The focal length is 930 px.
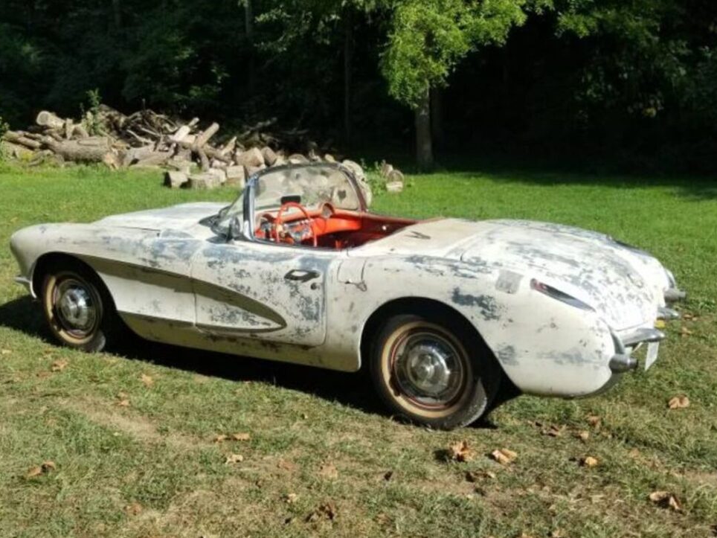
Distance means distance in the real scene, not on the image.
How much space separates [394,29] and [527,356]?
1729 cm

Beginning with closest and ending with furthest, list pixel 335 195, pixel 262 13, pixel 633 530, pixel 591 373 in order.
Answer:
pixel 633 530 → pixel 591 373 → pixel 335 195 → pixel 262 13

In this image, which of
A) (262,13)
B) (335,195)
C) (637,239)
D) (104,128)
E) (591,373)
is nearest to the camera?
(591,373)

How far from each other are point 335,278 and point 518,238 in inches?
44.6

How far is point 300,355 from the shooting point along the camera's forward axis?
5.45 meters

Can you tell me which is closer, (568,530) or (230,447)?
(568,530)

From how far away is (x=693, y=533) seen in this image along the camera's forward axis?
12.6 ft

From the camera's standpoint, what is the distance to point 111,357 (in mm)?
6349

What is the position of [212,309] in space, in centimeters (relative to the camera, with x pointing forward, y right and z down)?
(571, -90, 25)

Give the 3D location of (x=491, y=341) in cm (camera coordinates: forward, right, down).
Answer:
(472, 67, 37)

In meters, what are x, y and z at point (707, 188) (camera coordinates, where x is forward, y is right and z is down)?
(18.42, 6.92, -1.59)

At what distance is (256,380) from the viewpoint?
5954 millimetres

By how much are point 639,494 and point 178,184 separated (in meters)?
14.6

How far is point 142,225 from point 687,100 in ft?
61.4

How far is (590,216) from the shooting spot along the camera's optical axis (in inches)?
535

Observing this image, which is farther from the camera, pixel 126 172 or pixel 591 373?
pixel 126 172

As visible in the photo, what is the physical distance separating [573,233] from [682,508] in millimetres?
2283

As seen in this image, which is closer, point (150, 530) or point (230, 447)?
point (150, 530)

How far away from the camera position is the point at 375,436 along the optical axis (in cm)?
493

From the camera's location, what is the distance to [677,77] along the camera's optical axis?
2217 cm

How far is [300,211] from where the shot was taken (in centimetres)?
633

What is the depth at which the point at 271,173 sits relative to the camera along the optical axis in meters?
6.21

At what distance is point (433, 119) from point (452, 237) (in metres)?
24.3
